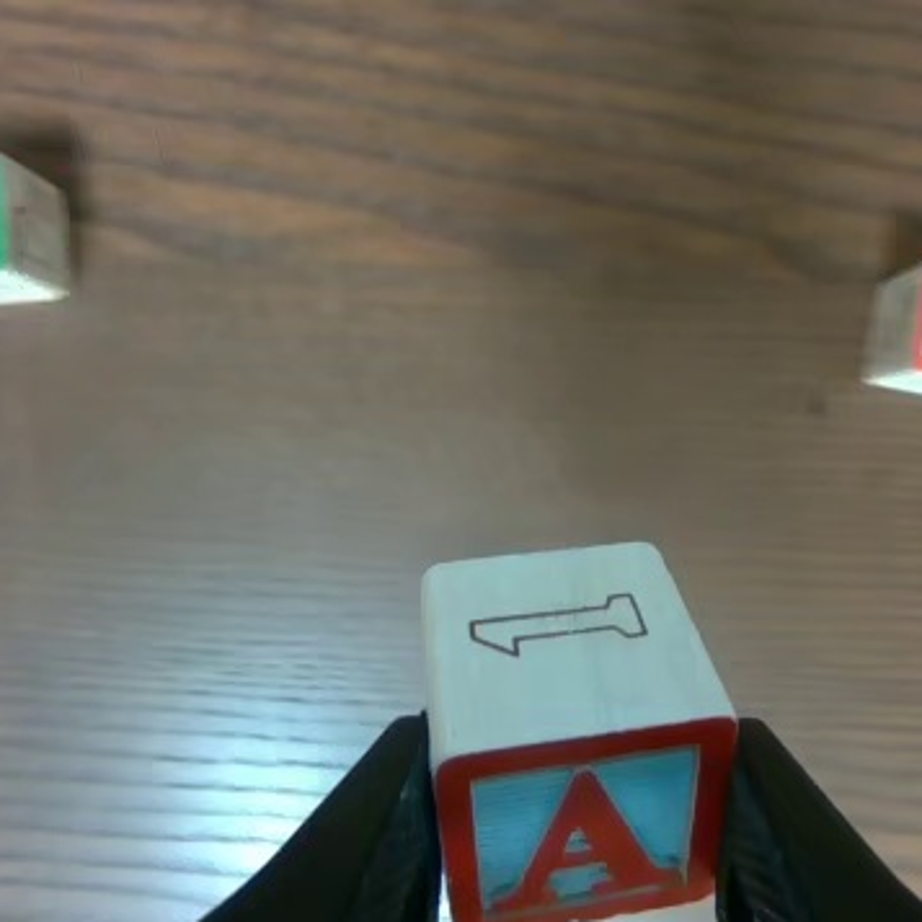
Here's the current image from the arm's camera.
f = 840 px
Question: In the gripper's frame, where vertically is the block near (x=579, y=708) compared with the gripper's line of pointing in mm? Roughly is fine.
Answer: Up by 16 millimetres

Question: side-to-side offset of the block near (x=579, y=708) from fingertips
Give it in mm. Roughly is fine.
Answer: Right by 2 millimetres

